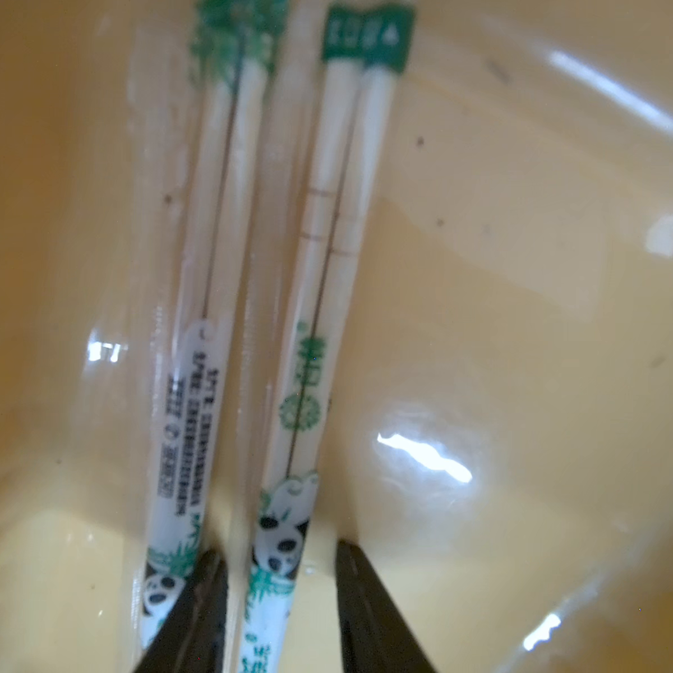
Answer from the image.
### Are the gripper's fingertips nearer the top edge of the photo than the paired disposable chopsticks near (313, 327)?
nope

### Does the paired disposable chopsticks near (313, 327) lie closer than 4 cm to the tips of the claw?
nope

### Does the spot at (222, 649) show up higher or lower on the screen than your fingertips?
lower

